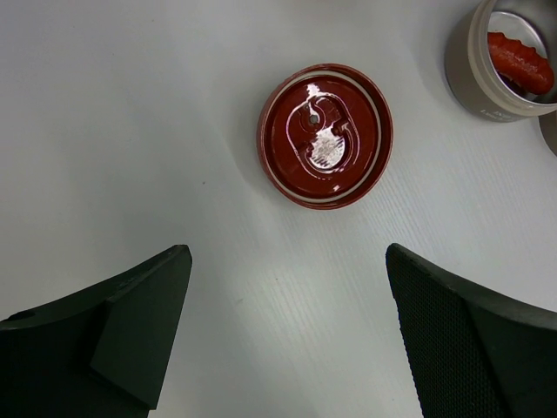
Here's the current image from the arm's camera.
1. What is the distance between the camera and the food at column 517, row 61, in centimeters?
About 30.0 centimeters
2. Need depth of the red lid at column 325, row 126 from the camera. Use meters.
About 0.284 meters
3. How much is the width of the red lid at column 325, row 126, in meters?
About 0.116 meters
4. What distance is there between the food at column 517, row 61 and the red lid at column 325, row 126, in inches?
About 7.3 inches
